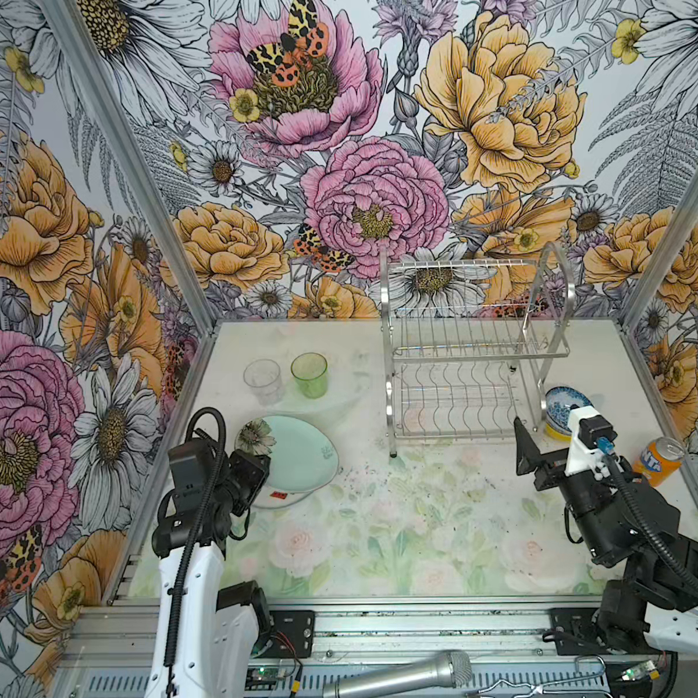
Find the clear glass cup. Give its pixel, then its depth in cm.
(267, 384), 100.1 cm
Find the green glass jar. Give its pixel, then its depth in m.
(306, 370), 1.036 m
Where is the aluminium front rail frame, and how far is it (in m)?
(96, 638), 0.780 m
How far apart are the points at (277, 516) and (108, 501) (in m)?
0.32
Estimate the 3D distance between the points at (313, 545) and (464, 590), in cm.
29.5
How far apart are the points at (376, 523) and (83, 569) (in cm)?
52.9
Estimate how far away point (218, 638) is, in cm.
58.7
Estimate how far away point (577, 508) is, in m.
0.57
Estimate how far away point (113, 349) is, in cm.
86.9
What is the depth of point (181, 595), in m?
0.49
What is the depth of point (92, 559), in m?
0.81
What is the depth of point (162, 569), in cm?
52.0
